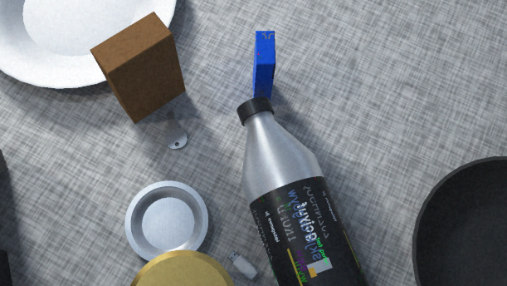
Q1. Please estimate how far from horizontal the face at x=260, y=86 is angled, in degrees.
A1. 90°.

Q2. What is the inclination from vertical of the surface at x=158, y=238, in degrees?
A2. 90°.

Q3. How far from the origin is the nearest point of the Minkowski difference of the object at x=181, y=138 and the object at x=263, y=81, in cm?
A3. 6.8 cm.

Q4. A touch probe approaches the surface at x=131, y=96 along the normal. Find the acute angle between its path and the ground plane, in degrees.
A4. 0°.

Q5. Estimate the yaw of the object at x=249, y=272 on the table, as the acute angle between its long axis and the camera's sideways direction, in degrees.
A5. 41°.

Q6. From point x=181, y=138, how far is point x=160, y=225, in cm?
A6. 8.1 cm.

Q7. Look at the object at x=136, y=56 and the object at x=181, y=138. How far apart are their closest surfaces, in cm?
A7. 0.9 cm.

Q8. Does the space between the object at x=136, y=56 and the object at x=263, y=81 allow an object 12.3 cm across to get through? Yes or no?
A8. No.

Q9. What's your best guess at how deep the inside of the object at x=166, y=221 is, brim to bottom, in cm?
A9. 0.9 cm.

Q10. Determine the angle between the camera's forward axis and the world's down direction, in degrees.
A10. 20°.

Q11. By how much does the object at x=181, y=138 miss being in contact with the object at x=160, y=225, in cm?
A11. 3.3 cm.

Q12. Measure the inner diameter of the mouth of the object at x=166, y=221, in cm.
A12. 6.0 cm.

